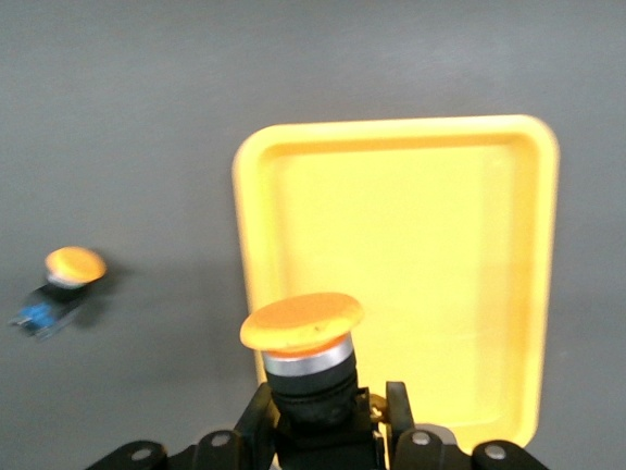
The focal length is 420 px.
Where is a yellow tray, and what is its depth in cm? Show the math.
Pixel: (421, 218)
Edges: (247, 291), (549, 279)
Size in pixels = √((549 - 247)² + (291 - 279)²) = 302 px
Actual size ≈ 26.8 cm
Depth = focal length × actual size / size in pixels = 420 × 26.8 / 302 = 37.3 cm
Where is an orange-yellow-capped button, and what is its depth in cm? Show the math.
Pixel: (300, 323)
Edges: (240, 336), (362, 311)
Size in pixels = √((362 - 240)² + (336 - 311)²) = 125 px
Actual size ≈ 4.0 cm
Depth = focal length × actual size / size in pixels = 420 × 4.0 / 125 = 13.4 cm
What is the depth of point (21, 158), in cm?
35.1
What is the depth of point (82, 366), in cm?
40.4
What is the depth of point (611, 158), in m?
0.382
